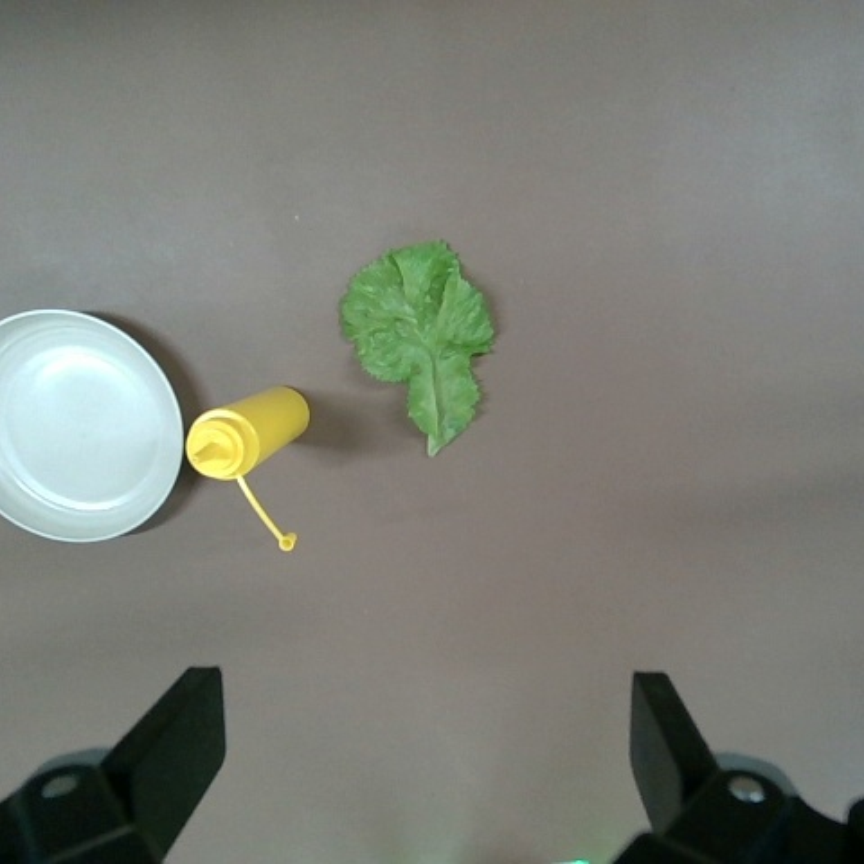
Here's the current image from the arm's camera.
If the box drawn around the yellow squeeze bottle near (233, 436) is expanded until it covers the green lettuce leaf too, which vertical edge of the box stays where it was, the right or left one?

left

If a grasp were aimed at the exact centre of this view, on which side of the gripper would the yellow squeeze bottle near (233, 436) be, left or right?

left

